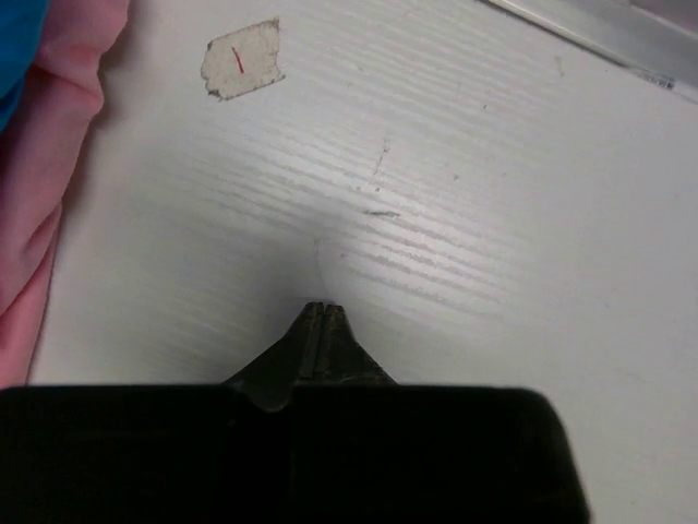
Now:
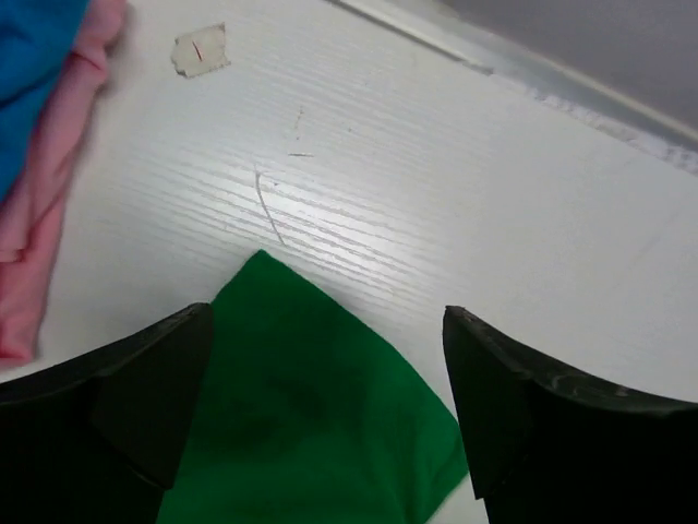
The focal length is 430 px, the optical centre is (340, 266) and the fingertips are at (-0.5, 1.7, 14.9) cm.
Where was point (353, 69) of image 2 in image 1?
[466, 84]
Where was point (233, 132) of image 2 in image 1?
[284, 178]
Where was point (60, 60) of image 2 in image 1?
[12, 87]
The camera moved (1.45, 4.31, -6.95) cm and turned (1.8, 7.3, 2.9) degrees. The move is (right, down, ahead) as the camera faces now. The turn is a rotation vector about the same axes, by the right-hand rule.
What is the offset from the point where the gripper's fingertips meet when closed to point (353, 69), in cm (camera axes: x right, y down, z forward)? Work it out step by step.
Match in image 1: (466, 84)
Lens distortion: small
Without the rotation = (466, 84) rotated by (-1.8, -7.3, -2.9) degrees = (399, 100)
Parallax in x = 399 - 353 = 46 px
Pixels from centre = 399 - 340 = 59 px
Depth = (focal length * move right - pixels from centre * move ahead) / parallax = (430 * 1.45 - 59 * (-6.95)) / 46 = (623.5 - (-410.05)) / 46 = 1033.55 / 46 = 22.5 cm
Right of the camera = (x - centre x) * depth / focal length = (353 - 340) * 22.5 / 430 = 0.7 cm
Down from the camera = (y - centre y) * depth / focal length = (69 - 266) * 22.5 / 430 = -10.3 cm
Offset = (right, down, depth) - fingertips = (0.7, -10.3, 22.5) - (-0.5, 1.7, 14.9) = (1.2, -12.0, 7.6) cm
Between the fingers? no
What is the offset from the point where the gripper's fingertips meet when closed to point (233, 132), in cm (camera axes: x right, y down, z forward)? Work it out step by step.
Match in image 1: (284, 178)
Lens distortion: small
Without the rotation = (284, 178) rotated by (-1.8, -7.3, -2.9) degrees = (223, 194)
Parallax in y = 194 - 132 = 62 px
Pixels from centre = 194 - 266 = -72 px
Depth = (focal length * move down - pixels from centre * move ahead) / parallax = (430 * 4.31 - (-72) * (-6.95)) / 62 = (1853.3 - 500.4) / 62 = 1352.9 / 62 = 21.8 cm
Right of the camera = (x - centre x) * depth / focal length = (233 - 340) * 21.8 / 430 = -5.4 cm
Down from the camera = (y - centre y) * depth / focal length = (132 - 266) * 21.8 / 430 = -6.8 cm
Offset = (right, down, depth) - fingertips = (-5.4, -6.8, 21.8) - (-0.5, 1.7, 14.9) = (-4.9, -8.5, 6.9) cm
Between the fingers? no
